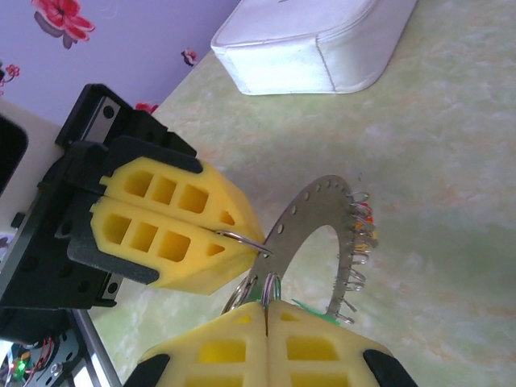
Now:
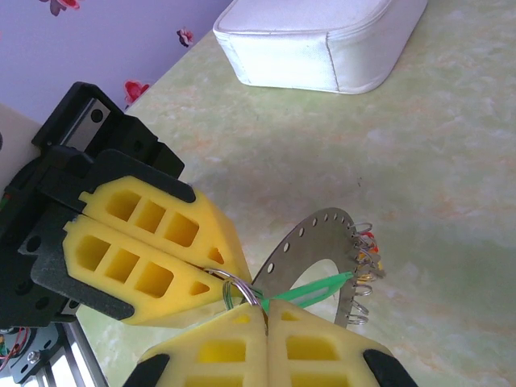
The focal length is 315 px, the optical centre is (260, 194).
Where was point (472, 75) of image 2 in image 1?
[466, 62]
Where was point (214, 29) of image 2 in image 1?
[212, 45]
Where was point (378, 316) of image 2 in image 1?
[384, 308]
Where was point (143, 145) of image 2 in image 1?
moved
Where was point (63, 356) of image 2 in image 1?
[84, 367]
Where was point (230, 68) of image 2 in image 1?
[231, 81]
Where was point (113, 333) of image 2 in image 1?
[129, 342]
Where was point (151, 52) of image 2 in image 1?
[158, 73]
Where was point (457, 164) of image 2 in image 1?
[456, 150]
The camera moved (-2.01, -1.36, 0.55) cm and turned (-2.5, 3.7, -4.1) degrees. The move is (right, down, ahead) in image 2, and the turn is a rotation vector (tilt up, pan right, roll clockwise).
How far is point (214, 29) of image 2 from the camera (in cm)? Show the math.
In image 1: (212, 45)
Lens distortion: small
Corrected for the turn = (212, 45) rotated by (2.5, -3.7, 4.1) degrees = (201, 22)
Disparity in x = 201 - 214 = -13 px
Pixels from centre = 201 - 260 = -59 px
Depth = (focal length × move right - pixels from centre × move ahead) / disparity = (315 × (-2.01) - (-59) × 0.55) / (-13) = (-633.15 - (-32.45)) / (-13) = -600.7 / (-13) = 46.2 cm
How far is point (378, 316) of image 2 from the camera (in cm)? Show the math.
In image 1: (384, 308)
Lens distortion: small
Corrected for the turn = (384, 308) rotated by (2.5, -3.7, 4.1) degrees = (352, 298)
Disparity in x = 352 - 378 = -26 px
Pixels from centre = 352 - 260 = 92 px
Depth = (focal length × move right - pixels from centre × move ahead) / disparity = (315 × (-2.01) - 92 × 0.55) / (-26) = (-633.15 - 50.6) / (-26) = -683.75 / (-26) = 26.3 cm
